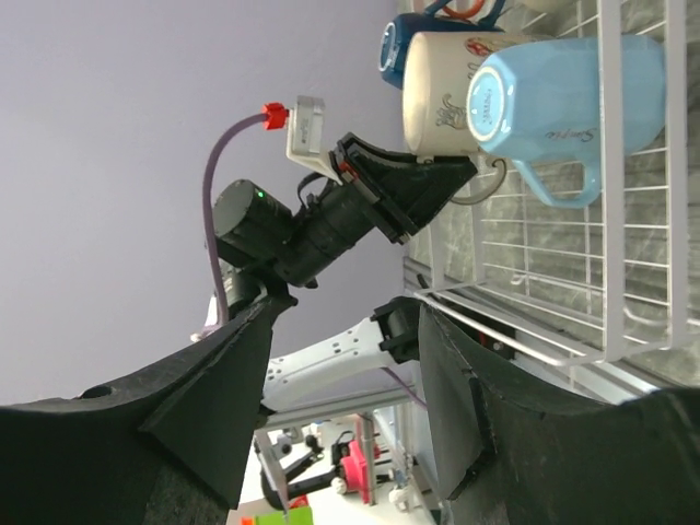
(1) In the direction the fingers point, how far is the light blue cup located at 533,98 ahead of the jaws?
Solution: Approximately 15.9 centimeters.
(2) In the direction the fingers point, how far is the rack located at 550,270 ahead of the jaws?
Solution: Approximately 21.6 centimeters.
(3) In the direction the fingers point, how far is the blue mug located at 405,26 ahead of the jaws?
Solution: Approximately 35.7 centimeters.
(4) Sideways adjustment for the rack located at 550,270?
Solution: Right by 21.6 centimeters.
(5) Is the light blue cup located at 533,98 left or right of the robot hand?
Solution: Right.
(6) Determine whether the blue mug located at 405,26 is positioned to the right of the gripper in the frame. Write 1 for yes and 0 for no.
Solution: 1
